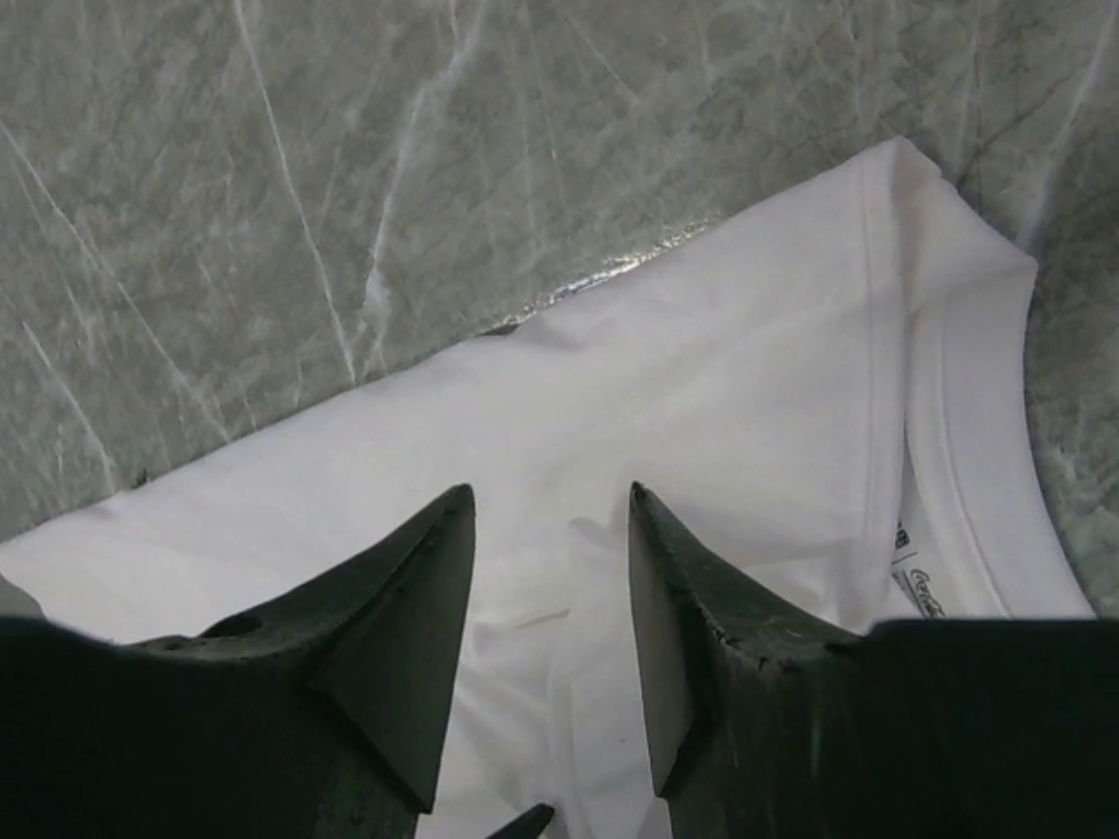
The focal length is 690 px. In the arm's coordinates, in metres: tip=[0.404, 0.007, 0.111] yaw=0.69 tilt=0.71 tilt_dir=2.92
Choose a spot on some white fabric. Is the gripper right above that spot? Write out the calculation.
White fabric: at (756, 374)
Where the gripper would land: (691, 392)
Gap right in the image ~ 0.020 m
Gap up in the image ~ 0.009 m
Image right, in the arm's axes = (cos(yaw), sin(yaw)) = (cos(0.69), sin(0.69)) = (0.771, 0.637)
Image up, in the arm's axes = (-sin(yaw), cos(yaw)) = (-0.637, 0.771)
Move = gap right * image right + gap up * image up = 0.020 * (0.771, 0.637) + 0.009 * (-0.637, 0.771) = (0.010, 0.020) m
Goal = tip + move = (0.404, 0.007) + (0.010, 0.020) = (0.414, 0.027) m
Length of the move = sqrt(0.010**2 + 0.020**2) = 0.022 m
Lined up (within 0.02 m)? 0.022 >= 0.02, so no
